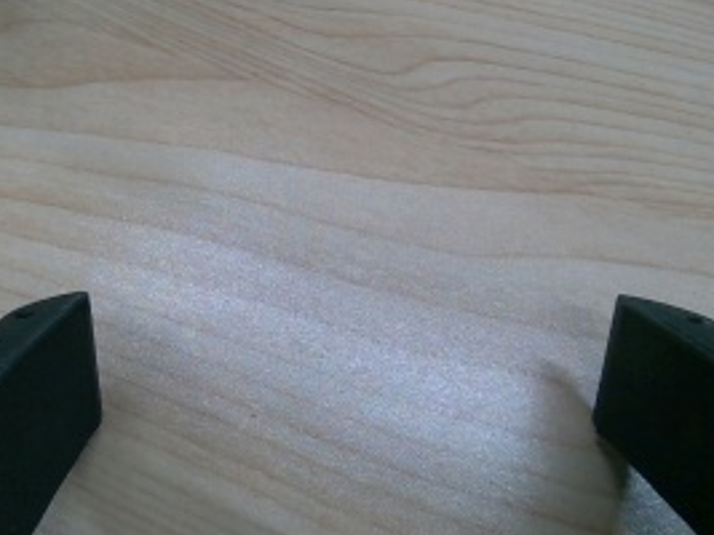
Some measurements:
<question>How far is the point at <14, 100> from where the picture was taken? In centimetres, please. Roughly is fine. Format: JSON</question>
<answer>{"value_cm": 17}</answer>
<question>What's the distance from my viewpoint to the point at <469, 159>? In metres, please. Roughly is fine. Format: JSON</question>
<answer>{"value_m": 0.18}</answer>
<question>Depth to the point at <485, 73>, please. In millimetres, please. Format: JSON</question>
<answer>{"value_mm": 198}</answer>
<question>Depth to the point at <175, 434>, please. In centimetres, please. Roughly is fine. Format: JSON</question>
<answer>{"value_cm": 13}</answer>
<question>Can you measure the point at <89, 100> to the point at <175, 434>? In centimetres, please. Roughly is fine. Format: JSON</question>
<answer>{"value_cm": 11}</answer>
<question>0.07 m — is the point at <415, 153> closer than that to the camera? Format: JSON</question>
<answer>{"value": false}</answer>
